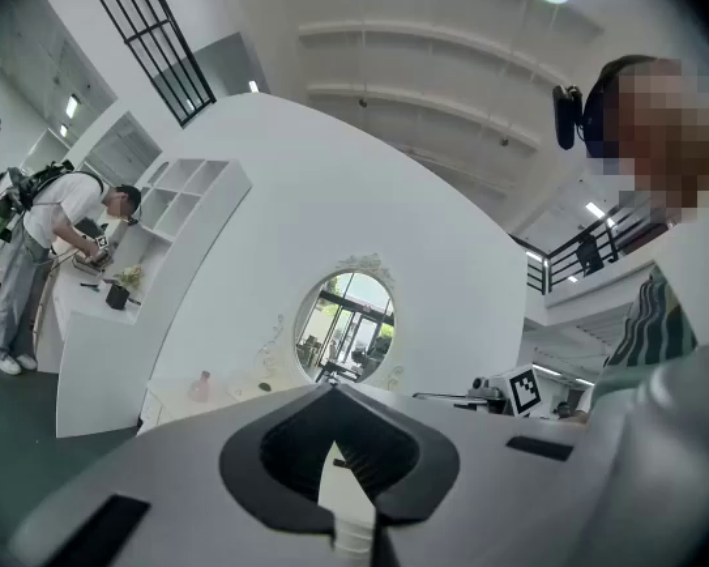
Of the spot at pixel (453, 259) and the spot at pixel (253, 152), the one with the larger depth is the spot at pixel (253, 152).
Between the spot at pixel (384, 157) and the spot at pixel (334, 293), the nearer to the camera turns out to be the spot at pixel (334, 293).
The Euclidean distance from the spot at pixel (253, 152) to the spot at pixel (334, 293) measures 53.3 inches.
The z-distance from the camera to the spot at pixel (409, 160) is 46.6 inches.
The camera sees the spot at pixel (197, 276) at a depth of 37.8 inches.
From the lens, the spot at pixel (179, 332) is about 33.6 inches away.
